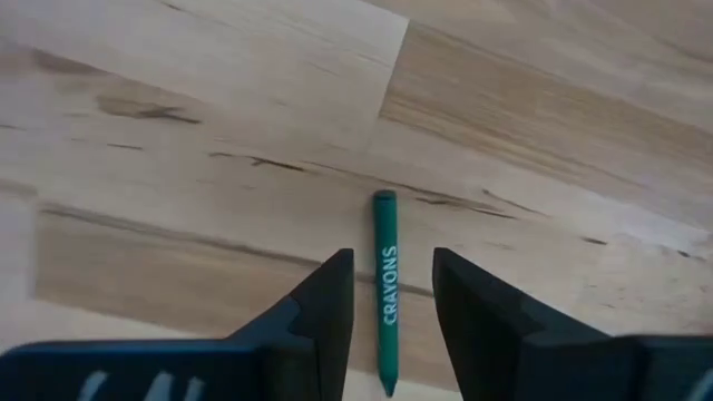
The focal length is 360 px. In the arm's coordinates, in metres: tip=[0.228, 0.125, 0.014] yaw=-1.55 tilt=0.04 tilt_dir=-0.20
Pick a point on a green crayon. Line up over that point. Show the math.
Green crayon: pixel (386, 283)
Where the gripper would land: (392, 233)
Offset right in the image ≈ -0.001 m
Offset up in the image ≈ -0.020 m
Image right, in the arm's axes = (cos(yaw), sin(yaw)) = (cos(-1.55), sin(-1.55)) = (0.021, -1.000)
Image up, in the arm's axes = (-sin(yaw), cos(yaw)) = (1.000, 0.021)
Move = offset right * image right + offset up * image up = -0.001 * (0.021, -1.000) + (-0.020) * (1.000, 0.021) = (-0.020, 0.001) m
New position = tip + move = (0.228, 0.125) + (-0.020, 0.001) = (0.208, 0.126) m
Distance to move = sqrt((-0.020)^2 + 0.001^2) = 0.02002 m
Lined up already (within 0.02 m)? 0.02002 >= 0.02, so no
